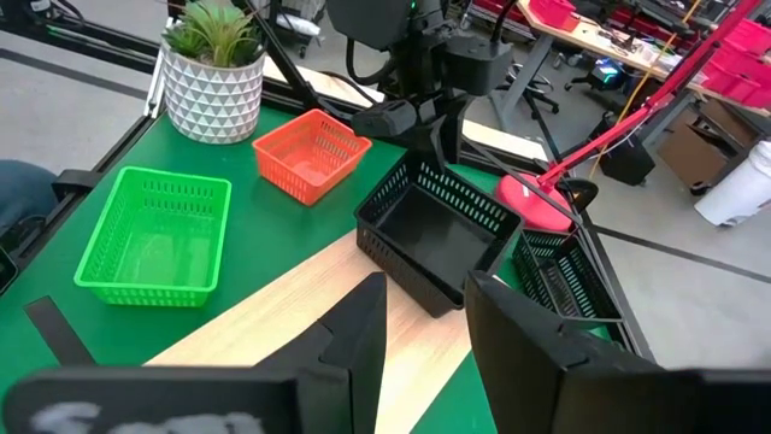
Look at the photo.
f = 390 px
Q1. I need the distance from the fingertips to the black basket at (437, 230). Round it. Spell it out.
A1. Thirty-seven centimetres.

